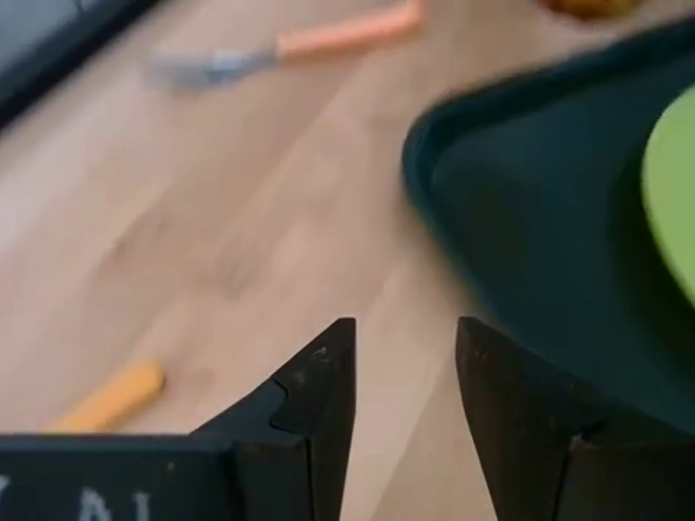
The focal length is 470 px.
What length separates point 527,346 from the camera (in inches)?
9.63

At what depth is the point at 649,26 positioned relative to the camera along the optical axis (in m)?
0.367

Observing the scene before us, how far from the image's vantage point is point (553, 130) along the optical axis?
31.3cm

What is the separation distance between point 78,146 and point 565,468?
32.6 cm

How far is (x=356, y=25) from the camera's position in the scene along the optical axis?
34.2cm

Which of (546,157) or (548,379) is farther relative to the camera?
(546,157)

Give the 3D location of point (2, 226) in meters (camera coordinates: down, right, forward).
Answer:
(-0.019, -0.197, 0.273)

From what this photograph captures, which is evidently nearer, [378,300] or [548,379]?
[548,379]

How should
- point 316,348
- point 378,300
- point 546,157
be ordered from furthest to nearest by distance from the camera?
point 546,157 → point 378,300 → point 316,348

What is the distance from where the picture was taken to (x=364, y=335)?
24.9 cm

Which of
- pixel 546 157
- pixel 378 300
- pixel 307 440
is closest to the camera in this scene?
pixel 307 440

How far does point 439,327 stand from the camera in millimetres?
251

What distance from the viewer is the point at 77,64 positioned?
0.326 meters

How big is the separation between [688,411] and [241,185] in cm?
27.5

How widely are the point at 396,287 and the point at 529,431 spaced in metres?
0.194

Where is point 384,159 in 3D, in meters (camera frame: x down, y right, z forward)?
(-0.064, 0.024, 0.301)

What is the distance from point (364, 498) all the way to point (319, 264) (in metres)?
0.122

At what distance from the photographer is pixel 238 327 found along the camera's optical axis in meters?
0.248

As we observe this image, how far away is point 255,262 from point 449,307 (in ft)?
0.364

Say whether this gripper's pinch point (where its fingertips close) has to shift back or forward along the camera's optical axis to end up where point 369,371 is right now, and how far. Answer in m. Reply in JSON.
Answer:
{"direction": "forward", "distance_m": 0.131}

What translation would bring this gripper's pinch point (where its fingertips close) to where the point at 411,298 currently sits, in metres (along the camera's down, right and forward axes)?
(0.001, 0.022, 0.150)

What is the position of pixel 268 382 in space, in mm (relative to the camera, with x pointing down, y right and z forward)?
(19, -12, 73)

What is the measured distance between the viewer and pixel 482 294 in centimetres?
25.5

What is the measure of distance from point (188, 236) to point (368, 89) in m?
0.160

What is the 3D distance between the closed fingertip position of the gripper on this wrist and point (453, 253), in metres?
0.148

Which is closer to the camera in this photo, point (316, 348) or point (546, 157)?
point (316, 348)

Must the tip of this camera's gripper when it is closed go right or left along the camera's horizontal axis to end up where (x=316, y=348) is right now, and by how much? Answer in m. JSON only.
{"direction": "left", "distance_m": 0.020}
